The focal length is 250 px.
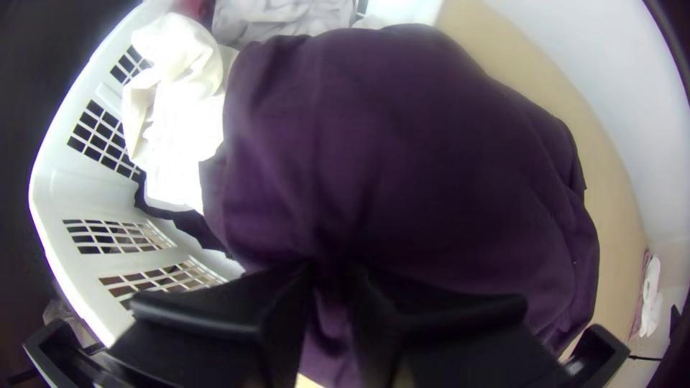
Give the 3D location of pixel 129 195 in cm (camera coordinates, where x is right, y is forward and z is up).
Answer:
(-36.1, 34.5, 0.6)

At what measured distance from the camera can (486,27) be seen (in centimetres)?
22.9

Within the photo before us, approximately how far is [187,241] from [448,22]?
499 millimetres

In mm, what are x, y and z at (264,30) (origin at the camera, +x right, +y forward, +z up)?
(-102, 324, 271)

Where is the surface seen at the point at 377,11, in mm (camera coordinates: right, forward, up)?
(79, 306, 296)

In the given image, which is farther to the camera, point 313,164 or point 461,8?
point 461,8

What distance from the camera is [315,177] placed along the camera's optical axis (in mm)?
105

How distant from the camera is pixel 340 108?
10.3 centimetres

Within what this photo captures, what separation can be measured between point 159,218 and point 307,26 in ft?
1.360

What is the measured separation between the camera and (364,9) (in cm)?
31.5

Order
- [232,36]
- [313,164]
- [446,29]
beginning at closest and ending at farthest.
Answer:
[313,164] → [446,29] → [232,36]

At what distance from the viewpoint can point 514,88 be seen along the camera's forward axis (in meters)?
0.210

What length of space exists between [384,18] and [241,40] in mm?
233

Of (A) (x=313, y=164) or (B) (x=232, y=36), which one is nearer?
(A) (x=313, y=164)

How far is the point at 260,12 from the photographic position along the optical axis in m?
0.290

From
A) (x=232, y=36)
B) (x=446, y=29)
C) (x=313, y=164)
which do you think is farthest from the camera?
(x=232, y=36)

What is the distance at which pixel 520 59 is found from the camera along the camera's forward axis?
22.5 centimetres

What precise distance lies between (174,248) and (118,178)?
6.60 inches

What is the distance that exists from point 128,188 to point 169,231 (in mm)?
118

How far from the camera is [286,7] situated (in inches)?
11.68

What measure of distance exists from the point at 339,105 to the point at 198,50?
0.170 meters

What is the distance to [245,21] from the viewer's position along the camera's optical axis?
30.8cm
